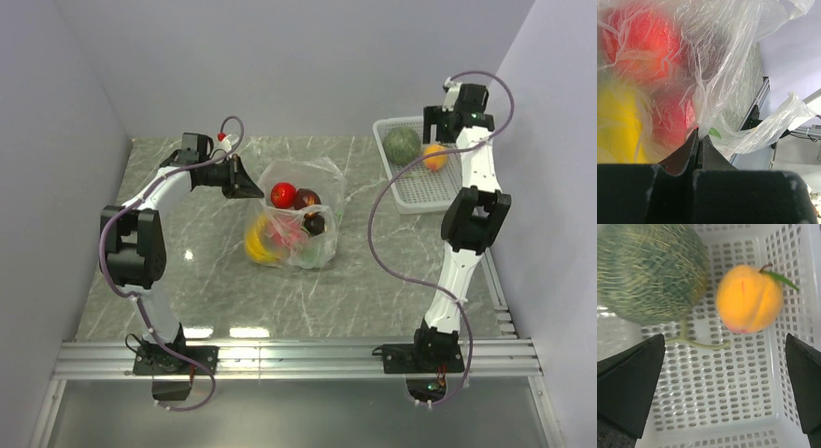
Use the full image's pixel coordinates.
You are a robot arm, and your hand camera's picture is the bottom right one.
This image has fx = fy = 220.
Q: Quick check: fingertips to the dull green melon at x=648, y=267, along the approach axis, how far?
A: That'd be 6.7 centimetres.
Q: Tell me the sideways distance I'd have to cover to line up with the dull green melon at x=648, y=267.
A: Close to 6.6 centimetres left.
